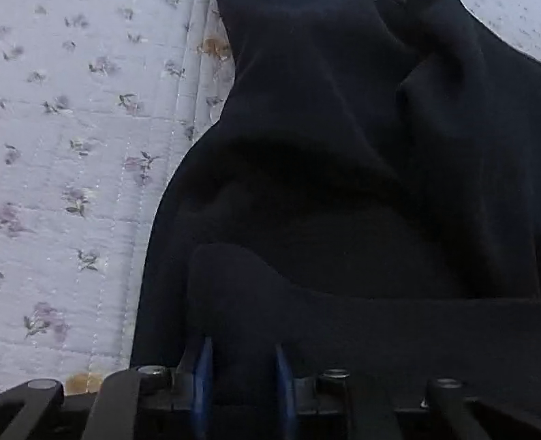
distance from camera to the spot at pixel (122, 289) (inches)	8.8
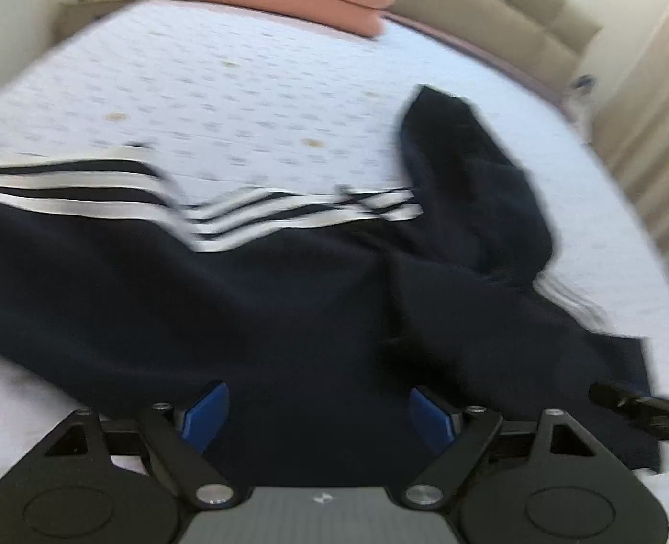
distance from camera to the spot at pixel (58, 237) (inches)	7.7
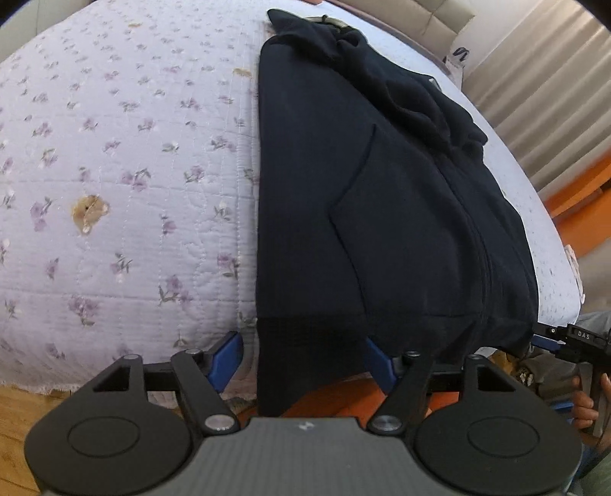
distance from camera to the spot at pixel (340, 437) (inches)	2.2
